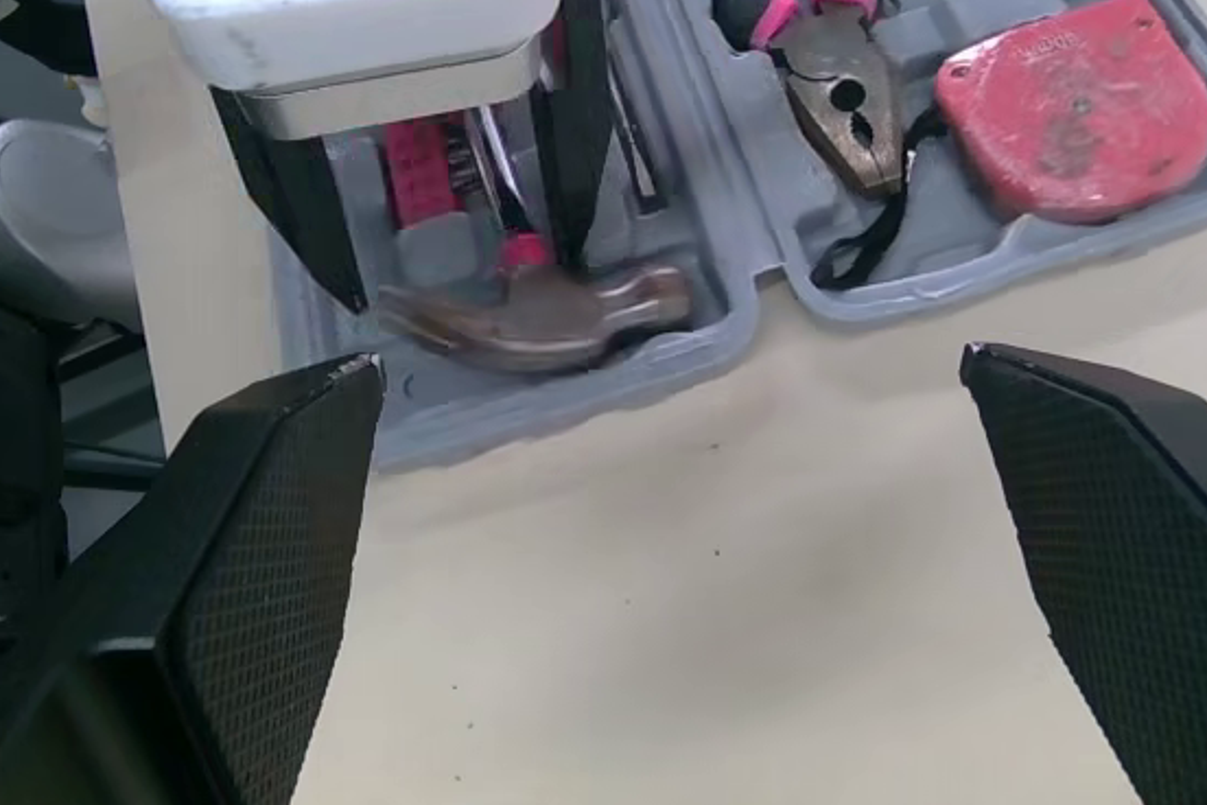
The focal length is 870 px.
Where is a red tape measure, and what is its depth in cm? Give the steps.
Pixel: (1081, 106)
Edges: (970, 163), (1195, 66)
Size in pixels = sqrt((1195 - 970)**2 + (163 - 66)**2) = 245 px
Actual size ~ 5.9 cm
Depth = focal length * actual size / size in pixels = 870 * 5.9 / 245 = 21.0 cm
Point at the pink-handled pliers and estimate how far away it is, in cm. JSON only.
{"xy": [829, 16], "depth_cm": 23.5}
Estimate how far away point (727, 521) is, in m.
0.207
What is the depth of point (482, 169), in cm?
23.5
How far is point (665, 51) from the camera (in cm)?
23.7
